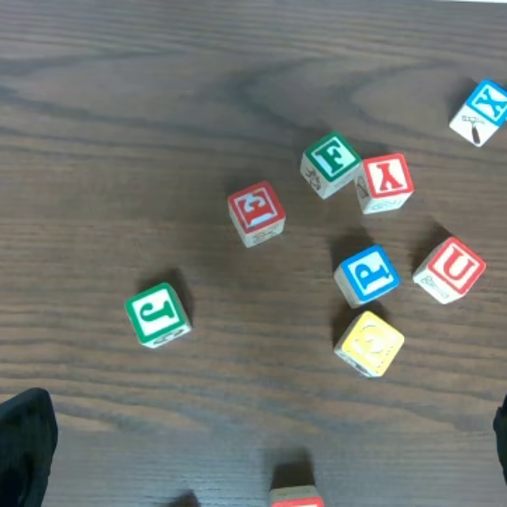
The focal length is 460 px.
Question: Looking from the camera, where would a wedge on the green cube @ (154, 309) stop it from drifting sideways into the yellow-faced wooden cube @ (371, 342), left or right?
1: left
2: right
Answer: 2

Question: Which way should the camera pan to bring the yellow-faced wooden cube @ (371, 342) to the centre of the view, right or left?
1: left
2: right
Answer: 2

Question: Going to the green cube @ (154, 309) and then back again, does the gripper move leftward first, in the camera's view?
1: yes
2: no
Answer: 1

